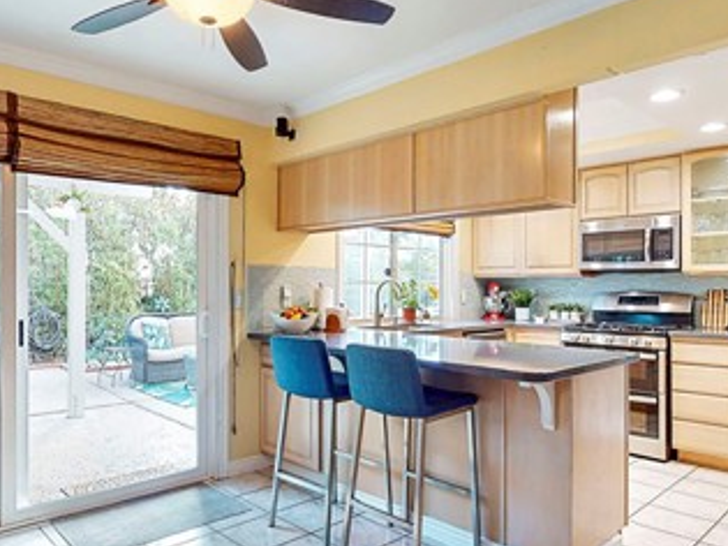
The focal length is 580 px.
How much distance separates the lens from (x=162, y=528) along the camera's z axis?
281 cm

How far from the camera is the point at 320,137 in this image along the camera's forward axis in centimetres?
360

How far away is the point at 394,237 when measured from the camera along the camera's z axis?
16.4ft

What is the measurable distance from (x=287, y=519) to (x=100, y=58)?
8.44ft

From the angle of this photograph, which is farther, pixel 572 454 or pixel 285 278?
pixel 285 278

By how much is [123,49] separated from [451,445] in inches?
98.5

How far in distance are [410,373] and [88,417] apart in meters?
2.21

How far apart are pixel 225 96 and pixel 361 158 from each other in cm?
94

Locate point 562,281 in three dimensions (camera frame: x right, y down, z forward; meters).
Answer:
(1.81, 0.08, 5.48)

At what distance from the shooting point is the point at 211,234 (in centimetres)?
363

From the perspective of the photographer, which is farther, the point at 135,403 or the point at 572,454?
the point at 135,403

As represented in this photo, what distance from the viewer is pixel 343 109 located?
3.46 meters

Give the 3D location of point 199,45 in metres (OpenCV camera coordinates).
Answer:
(-0.81, -1.10, 2.76)

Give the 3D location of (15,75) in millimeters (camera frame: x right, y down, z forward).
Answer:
(-1732, -974, 2753)

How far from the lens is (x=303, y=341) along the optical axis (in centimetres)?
269

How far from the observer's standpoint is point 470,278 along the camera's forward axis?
18.7ft

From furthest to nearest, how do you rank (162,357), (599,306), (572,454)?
(599,306), (162,357), (572,454)

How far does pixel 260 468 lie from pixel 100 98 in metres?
2.47

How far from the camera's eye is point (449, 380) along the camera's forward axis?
9.03 ft

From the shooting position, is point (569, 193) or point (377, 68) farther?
point (377, 68)

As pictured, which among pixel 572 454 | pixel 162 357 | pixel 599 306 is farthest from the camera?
pixel 599 306

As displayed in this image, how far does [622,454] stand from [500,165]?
1.45 m

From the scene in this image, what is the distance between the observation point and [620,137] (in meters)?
4.40
